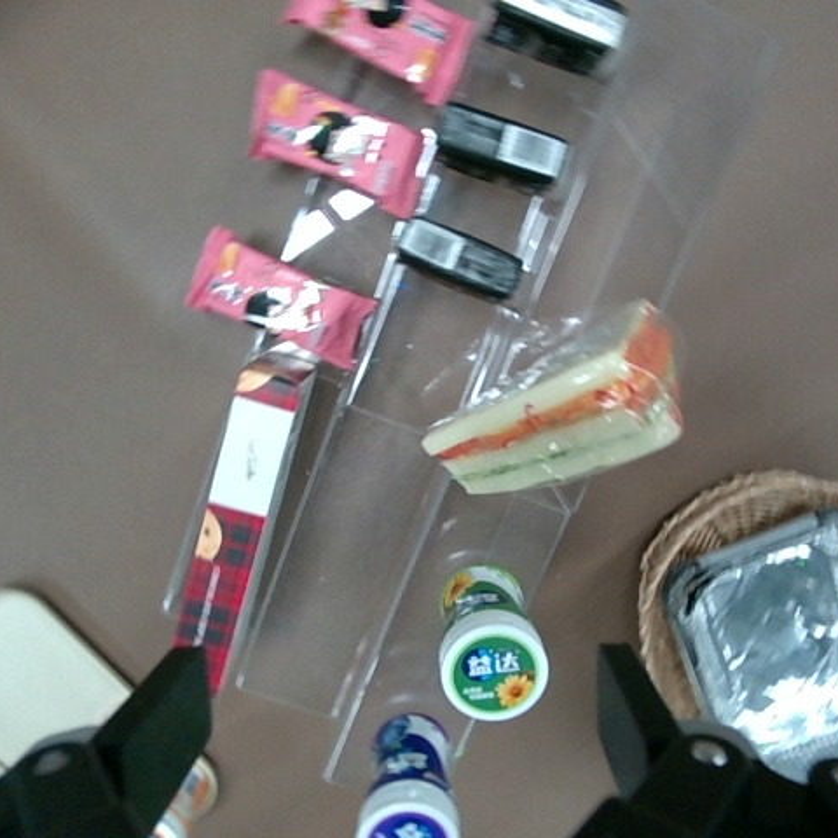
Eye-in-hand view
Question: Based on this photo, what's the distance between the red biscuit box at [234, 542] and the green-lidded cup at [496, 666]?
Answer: 203 millimetres

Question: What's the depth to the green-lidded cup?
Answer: 337 millimetres

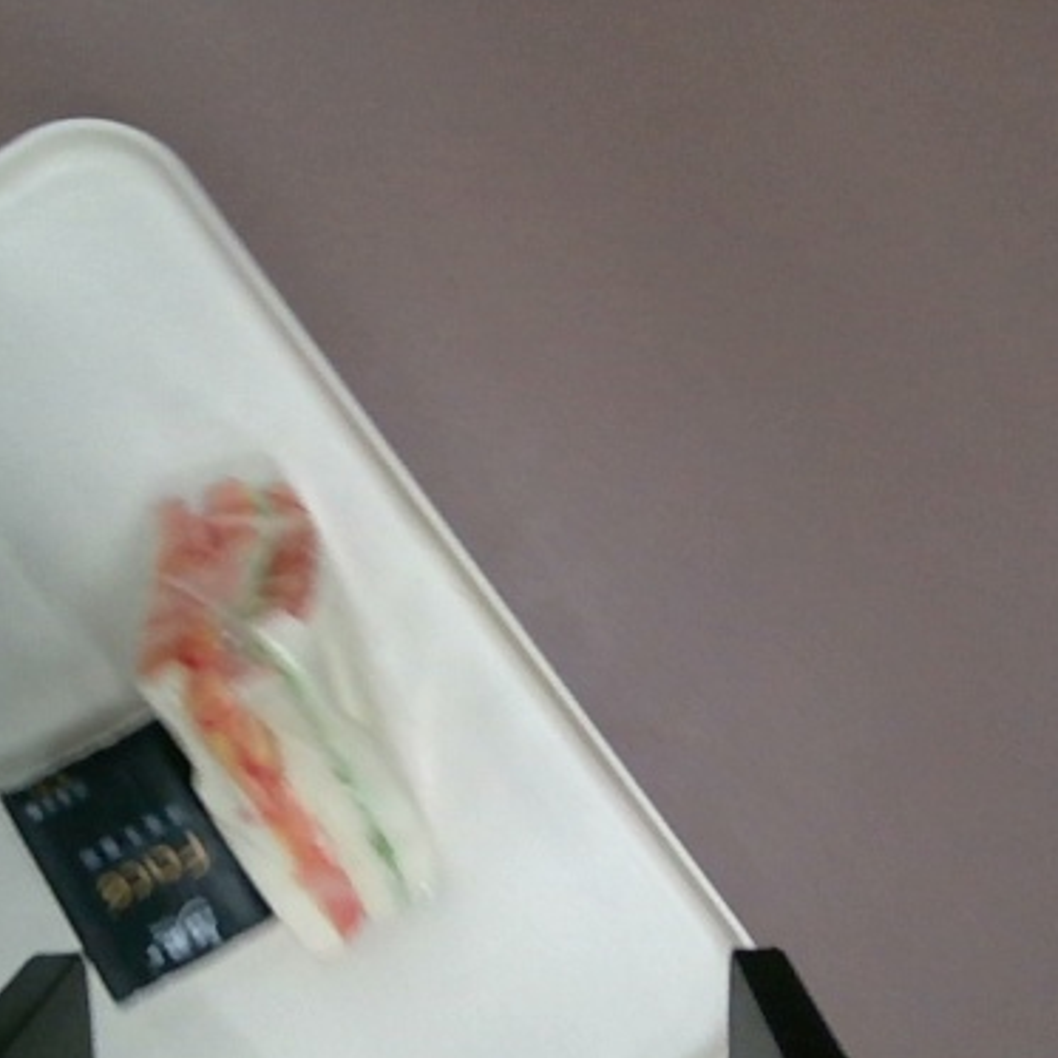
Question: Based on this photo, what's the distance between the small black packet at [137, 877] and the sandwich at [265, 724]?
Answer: 58 millimetres

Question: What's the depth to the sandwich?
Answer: 337 millimetres

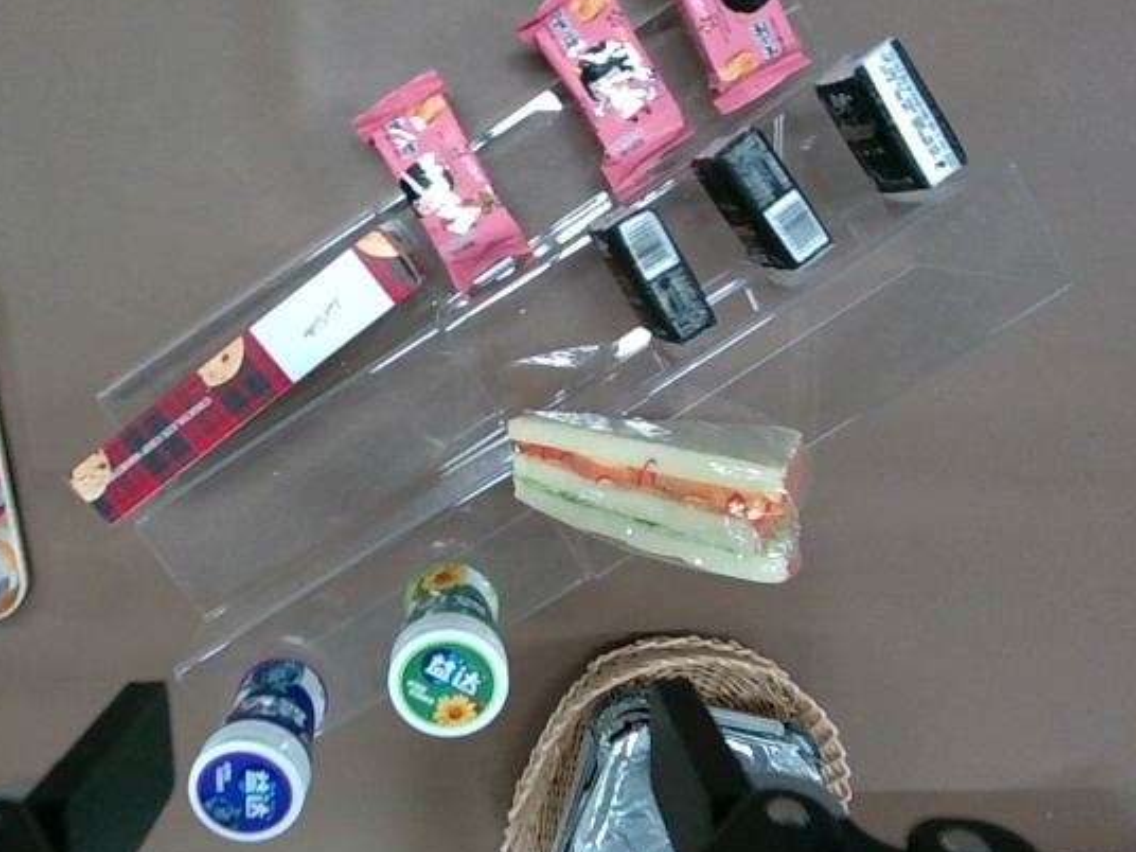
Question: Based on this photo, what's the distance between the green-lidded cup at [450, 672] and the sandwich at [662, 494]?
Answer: 124 millimetres

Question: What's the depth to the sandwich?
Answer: 359 millimetres

